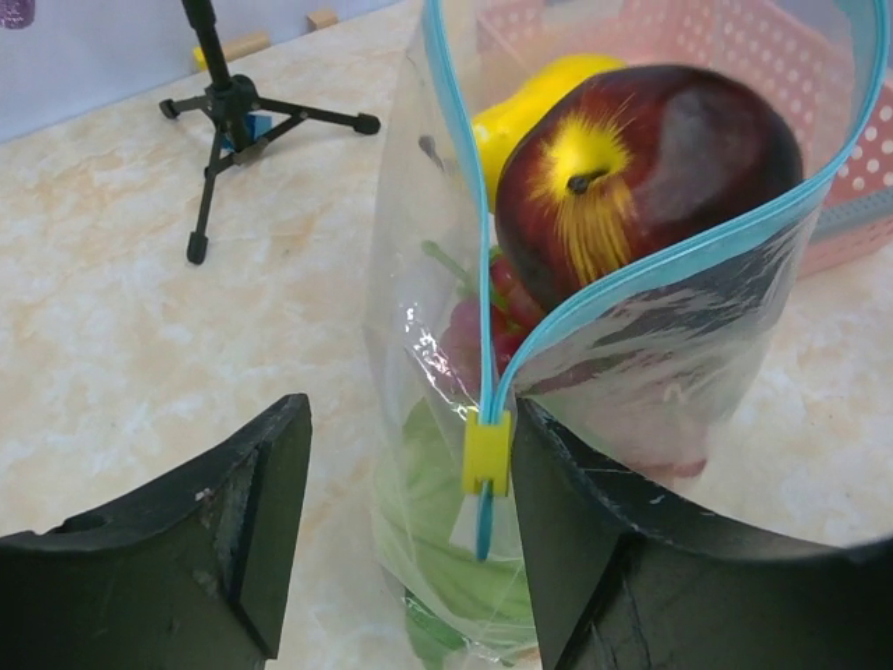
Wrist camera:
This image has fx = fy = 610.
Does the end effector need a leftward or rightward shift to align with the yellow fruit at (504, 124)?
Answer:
Right
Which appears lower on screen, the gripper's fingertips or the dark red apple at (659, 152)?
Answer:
The gripper's fingertips
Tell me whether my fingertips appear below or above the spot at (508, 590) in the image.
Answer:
Above
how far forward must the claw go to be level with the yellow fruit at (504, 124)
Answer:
0.095 m
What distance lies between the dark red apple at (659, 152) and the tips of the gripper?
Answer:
0.085 m
